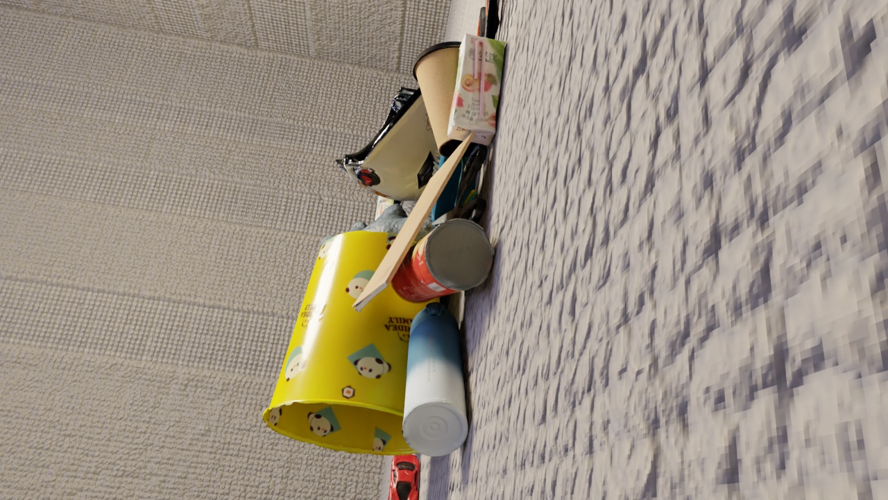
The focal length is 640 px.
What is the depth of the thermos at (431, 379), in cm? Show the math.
Opposite edges: (435, 302), (435, 457)
Physical size across the view ≈ 17.2 cm
Apparent size = 457 - 302 = 155 px
Depth = focal length · physical size / apparent size = 640 · 17.2 / 155 = 71.0 cm
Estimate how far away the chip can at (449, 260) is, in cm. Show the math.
Opposite edges: (393, 288), (488, 238)
Physical size across the view ≈ 11.8 cm
Apparent size = √((488 - 393)² + (288 - 238)²) = 107 px
Depth = focal length · physical size / apparent size = 640 · 11.8 / 107 = 70.6 cm
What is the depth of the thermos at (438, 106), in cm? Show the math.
Opposite edges: (437, 43), (445, 156)
Physical size across the view ≈ 14.5 cm
Apparent size = √((445 - 437)² + (156 - 43)²) = 113 px
Depth = focal length · physical size / apparent size = 640 · 14.5 / 113 = 82.1 cm
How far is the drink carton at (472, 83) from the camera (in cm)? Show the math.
Opposite edges: (488, 38), (473, 142)
Physical size across the view ≈ 12.5 cm
Apparent size = √((488 - 473)² + (142 - 38)²) = 105 px
Depth = focal length · physical size / apparent size = 640 · 12.5 / 105 = 76.2 cm
